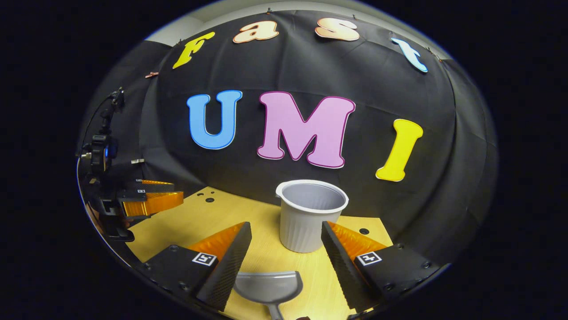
### What is the distance between the camera and the ribbed white plastic garbage bin at (306,218)?
33.4 cm

### What is the distance between the camera and pixel (206,193)?
74.5 cm

### What is the distance between the camera and pixel (255,263)?
35.6 cm

### What is the distance between the camera and pixel (353,243)?
9.6 cm

### What is the distance between the camera and pixel (271,199)?
67.5 cm

### What is the distance between the camera and pixel (262,150)?
55.9 cm

### Determine whether pixel (358,156) is positioned at a distance of less than 100 cm from the camera. Answer yes or no.
Yes

